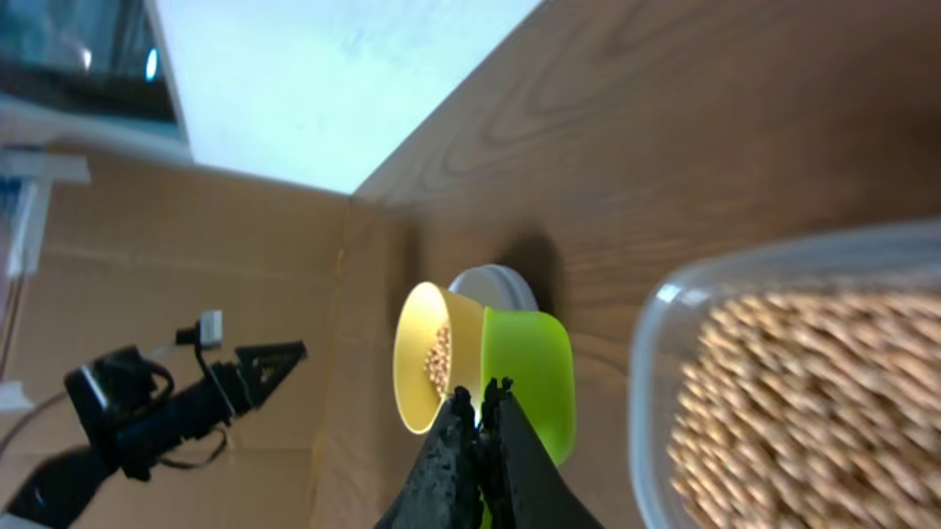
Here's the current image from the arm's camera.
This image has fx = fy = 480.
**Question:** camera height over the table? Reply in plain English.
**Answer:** It's 8.9 inches up.

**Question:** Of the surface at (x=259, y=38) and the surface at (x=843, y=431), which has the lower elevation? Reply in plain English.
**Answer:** The surface at (x=843, y=431) is lower.

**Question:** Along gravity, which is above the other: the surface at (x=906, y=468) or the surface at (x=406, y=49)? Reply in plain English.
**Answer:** It's the surface at (x=406, y=49).

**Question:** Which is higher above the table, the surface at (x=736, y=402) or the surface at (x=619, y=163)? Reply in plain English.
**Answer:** The surface at (x=736, y=402) is higher.

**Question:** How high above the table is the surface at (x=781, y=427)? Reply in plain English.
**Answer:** Its height is 2.2 inches.

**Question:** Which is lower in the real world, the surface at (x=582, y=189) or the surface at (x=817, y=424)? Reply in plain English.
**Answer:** The surface at (x=582, y=189) is lower.

